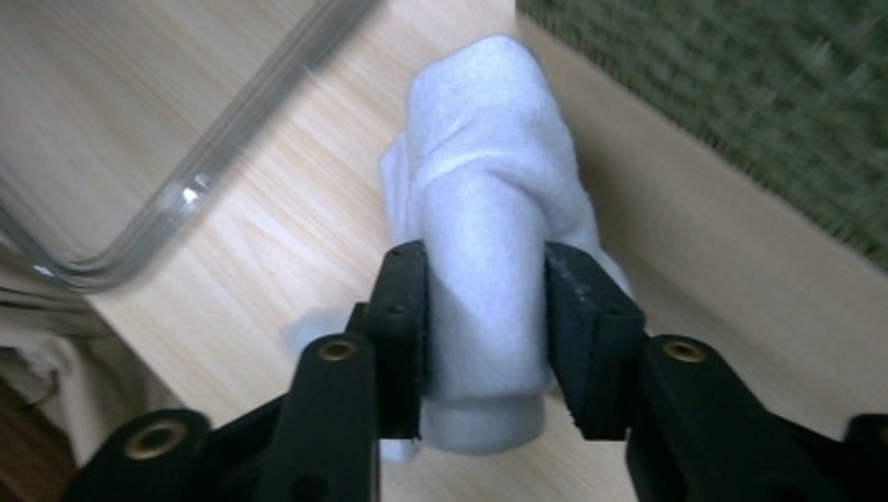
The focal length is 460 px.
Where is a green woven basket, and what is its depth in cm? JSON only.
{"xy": [763, 72], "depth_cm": 10.7}
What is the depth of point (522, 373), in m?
0.084
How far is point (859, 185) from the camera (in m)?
0.115
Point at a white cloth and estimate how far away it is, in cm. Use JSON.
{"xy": [484, 195], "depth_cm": 8.8}
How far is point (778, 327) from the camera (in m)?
0.144
